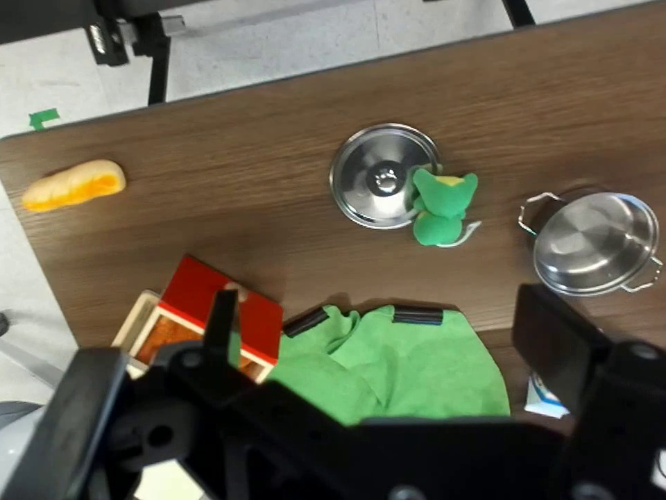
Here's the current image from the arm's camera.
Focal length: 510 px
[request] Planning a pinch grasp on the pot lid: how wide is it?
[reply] 8.0cm
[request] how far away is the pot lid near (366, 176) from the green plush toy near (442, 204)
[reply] 7.3cm
